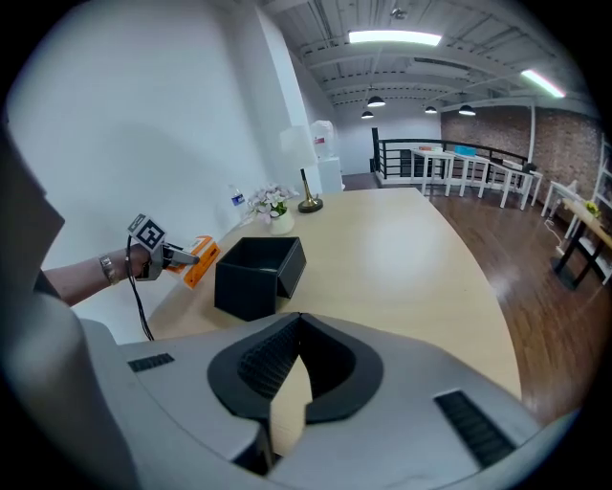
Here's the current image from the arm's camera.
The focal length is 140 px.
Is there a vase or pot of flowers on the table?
Yes, there is.

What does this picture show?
A wide-angle view from a gripper shows a light wooden table with a black box, flowers and a lamp, while someone's arm at the left holds an orange package with another gripper, in a large room with more tables behind.

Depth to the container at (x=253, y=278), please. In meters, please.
0.293 m, roughly.

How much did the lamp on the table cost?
The photo can't show what the lamp cost.

